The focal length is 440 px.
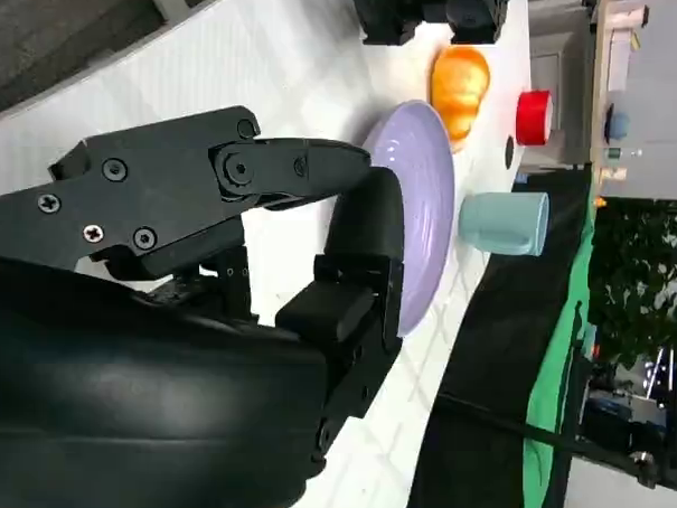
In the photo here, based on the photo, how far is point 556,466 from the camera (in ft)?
3.553

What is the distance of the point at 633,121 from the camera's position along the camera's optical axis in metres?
2.185

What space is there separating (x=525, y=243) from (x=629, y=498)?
4.401 ft

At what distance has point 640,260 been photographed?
4.025 meters

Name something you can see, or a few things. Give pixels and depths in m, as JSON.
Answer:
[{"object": "plate", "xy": [423, 200], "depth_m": 0.427}]

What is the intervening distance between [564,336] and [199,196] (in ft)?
3.443

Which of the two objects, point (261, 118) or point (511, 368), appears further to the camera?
point (511, 368)

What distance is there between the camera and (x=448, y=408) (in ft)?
2.919

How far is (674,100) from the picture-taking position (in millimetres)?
2055

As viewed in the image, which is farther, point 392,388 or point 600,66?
point 600,66

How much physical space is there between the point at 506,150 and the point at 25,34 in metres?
0.812

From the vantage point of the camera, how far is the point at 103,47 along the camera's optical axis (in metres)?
0.797

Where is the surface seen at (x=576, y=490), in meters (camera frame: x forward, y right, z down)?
(1.426, 0.784, 0.781)

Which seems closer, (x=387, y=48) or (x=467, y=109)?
(x=387, y=48)

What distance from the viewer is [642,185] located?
95.07 inches

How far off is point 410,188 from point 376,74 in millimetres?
109

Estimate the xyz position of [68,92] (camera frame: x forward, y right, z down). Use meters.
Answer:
(0.156, -0.097, -0.058)

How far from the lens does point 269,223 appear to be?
0.257 m
